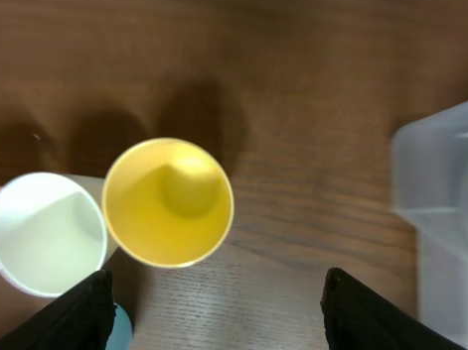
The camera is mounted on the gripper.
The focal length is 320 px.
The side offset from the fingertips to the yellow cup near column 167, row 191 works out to four centimetres to the left.
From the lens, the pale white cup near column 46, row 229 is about twenty-four centimetres away.
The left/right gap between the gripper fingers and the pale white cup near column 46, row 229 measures twelve centimetres to the left.
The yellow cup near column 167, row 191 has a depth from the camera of twenty-seven centimetres.
